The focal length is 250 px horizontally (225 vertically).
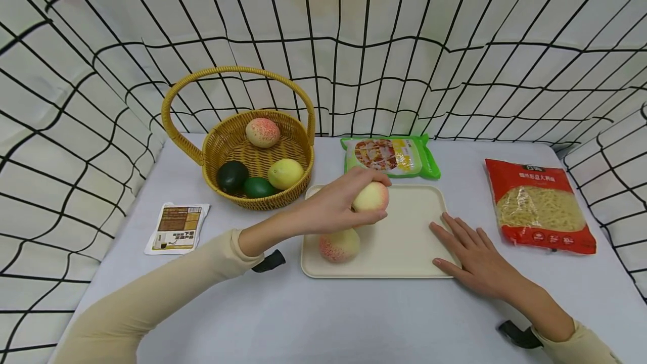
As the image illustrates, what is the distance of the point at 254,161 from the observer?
589mm

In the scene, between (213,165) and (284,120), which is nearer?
(213,165)

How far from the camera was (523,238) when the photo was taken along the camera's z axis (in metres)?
0.482

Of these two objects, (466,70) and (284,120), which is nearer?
(466,70)

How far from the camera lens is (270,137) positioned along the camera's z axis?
564mm

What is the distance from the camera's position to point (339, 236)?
1.443ft

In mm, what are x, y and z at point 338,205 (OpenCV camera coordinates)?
(6, 36, 334)

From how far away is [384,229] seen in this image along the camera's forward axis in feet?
1.625

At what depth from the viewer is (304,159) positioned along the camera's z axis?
59.8cm

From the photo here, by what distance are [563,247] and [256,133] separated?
2.212 feet

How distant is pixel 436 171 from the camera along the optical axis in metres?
0.566

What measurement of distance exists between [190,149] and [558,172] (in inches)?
31.11

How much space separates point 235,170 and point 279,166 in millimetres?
93

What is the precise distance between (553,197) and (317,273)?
0.517m

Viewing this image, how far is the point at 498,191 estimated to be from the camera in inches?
21.38

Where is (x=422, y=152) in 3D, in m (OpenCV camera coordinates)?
(0.210, -0.077, 0.590)

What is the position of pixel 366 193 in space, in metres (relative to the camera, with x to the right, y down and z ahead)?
(0.045, 0.019, 0.352)

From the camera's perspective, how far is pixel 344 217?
0.332m

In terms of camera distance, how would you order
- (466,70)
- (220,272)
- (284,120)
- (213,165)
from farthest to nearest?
(284,120) > (213,165) > (466,70) > (220,272)

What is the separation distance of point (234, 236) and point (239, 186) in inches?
8.30

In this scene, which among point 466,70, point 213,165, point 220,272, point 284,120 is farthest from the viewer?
point 284,120

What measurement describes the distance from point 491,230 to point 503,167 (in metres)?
0.167
